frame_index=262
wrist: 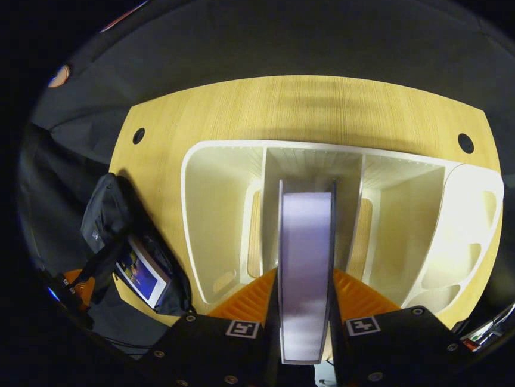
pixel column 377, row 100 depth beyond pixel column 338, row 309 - 0.205 m
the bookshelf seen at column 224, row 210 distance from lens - 0.273 m
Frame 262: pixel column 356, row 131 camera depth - 0.295 m
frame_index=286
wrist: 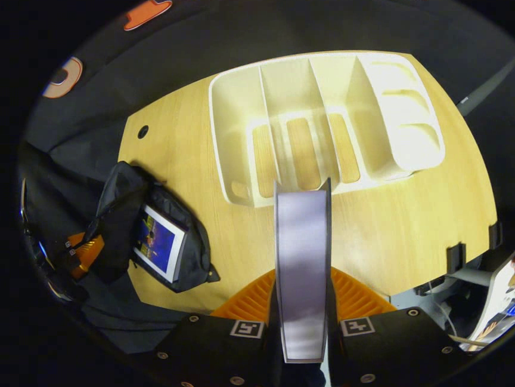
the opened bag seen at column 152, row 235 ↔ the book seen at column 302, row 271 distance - 0.430 m
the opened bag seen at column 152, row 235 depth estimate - 0.417 m
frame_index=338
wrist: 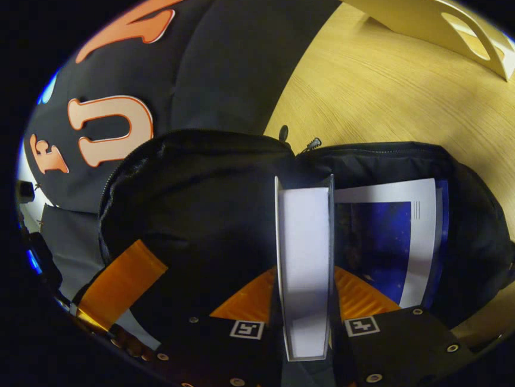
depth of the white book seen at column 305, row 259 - 0.105 m
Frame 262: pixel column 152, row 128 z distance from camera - 0.450 m
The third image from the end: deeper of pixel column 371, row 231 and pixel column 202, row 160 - pixel column 371, row 231
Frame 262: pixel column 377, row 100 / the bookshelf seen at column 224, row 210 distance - 0.370 m
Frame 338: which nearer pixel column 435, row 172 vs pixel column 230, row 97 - pixel column 435, row 172
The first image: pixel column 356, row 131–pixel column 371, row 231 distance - 0.204 m
